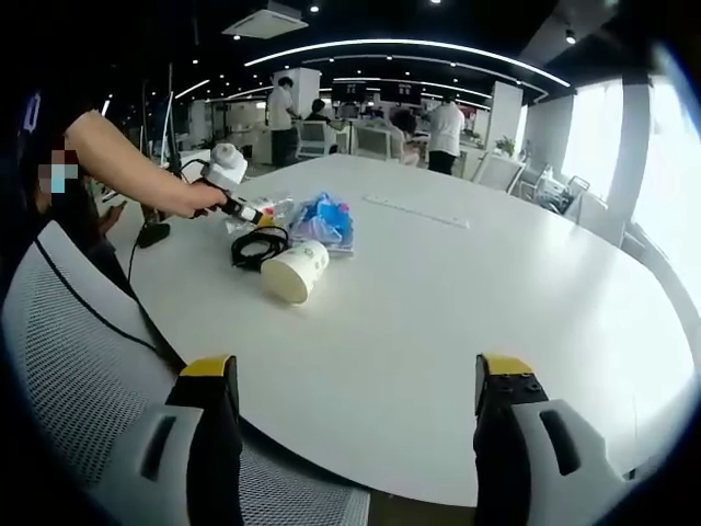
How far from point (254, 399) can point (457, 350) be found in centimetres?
24.2

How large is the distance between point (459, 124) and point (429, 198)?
219.9 centimetres

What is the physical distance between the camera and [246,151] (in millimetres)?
4426

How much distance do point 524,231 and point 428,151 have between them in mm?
2338

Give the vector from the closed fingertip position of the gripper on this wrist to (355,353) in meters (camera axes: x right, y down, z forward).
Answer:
(-0.009, 0.053, 0.124)

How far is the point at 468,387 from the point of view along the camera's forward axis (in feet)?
0.69

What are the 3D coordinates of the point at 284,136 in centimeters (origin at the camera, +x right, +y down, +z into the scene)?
(-114.2, -203.2, 333.9)

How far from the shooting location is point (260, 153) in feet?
14.14

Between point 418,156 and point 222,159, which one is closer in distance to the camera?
point 222,159

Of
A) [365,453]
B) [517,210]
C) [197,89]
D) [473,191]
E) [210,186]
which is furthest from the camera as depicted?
[197,89]

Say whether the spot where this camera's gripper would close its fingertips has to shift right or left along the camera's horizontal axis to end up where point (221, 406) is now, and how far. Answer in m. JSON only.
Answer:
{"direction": "left", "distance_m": 0.060}

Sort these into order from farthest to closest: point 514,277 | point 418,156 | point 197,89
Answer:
point 197,89 → point 418,156 → point 514,277

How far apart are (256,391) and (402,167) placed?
1085 millimetres

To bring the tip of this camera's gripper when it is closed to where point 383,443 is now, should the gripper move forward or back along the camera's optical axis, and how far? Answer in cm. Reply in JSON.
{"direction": "forward", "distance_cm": 3.7}

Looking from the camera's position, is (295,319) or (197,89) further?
(197,89)

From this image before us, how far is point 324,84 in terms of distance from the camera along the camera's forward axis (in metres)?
4.90

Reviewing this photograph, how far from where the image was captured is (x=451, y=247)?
0.46 metres

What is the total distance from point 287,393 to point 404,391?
0.399ft

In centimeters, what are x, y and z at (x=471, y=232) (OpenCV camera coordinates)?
(29.4, -6.6, 52.4)

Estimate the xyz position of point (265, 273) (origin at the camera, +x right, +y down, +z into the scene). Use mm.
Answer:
(-119, 19, 299)

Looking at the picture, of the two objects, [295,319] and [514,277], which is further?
[514,277]

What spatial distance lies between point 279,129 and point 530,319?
3.85 m

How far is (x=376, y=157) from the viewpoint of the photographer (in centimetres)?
232.9

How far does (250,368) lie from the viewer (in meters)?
0.22

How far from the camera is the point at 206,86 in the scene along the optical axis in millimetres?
3896

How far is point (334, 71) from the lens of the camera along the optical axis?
464.9cm

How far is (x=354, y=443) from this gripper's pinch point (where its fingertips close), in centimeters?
12.0
